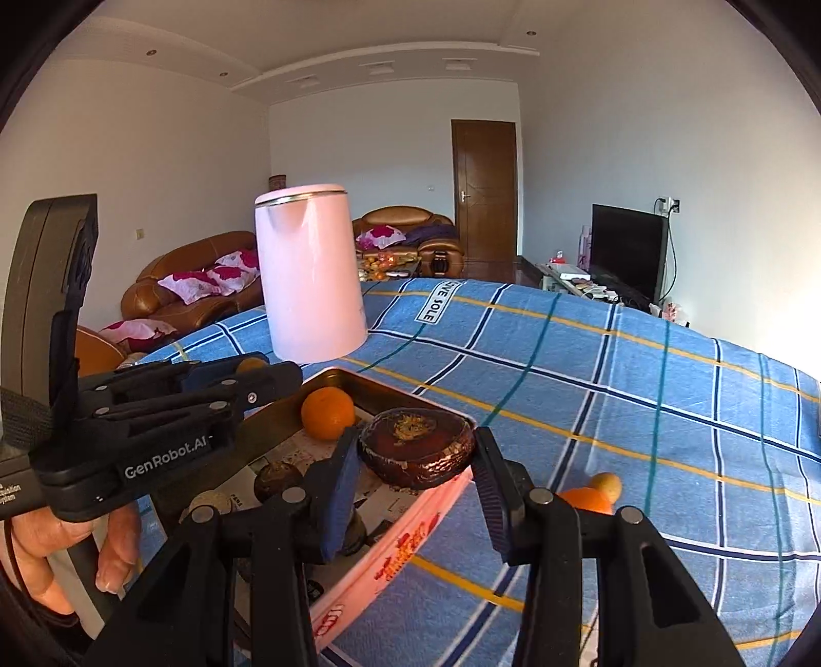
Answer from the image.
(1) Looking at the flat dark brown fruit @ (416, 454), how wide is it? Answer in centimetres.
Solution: roughly 4 centimetres
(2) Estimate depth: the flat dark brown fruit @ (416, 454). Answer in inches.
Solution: That's 4 inches.
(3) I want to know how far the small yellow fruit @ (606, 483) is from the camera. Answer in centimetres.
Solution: 17 centimetres, roughly.
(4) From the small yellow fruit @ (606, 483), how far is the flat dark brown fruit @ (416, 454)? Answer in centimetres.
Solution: ~16 centimetres
